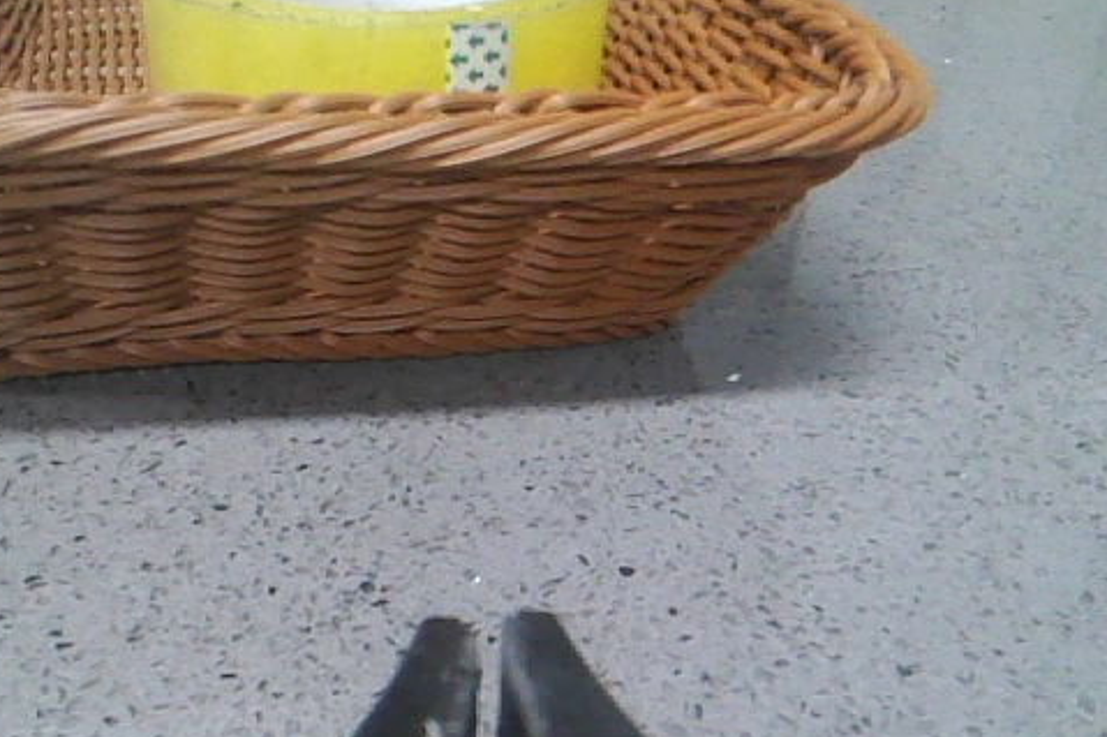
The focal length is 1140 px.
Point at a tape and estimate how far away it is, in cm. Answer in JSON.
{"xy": [373, 12], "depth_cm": 22.7}
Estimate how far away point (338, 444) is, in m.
0.222
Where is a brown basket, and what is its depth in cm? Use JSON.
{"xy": [322, 243], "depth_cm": 20.5}
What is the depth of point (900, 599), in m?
0.194
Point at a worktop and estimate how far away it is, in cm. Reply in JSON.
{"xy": [946, 520], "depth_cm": 21.3}
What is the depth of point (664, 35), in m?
0.311
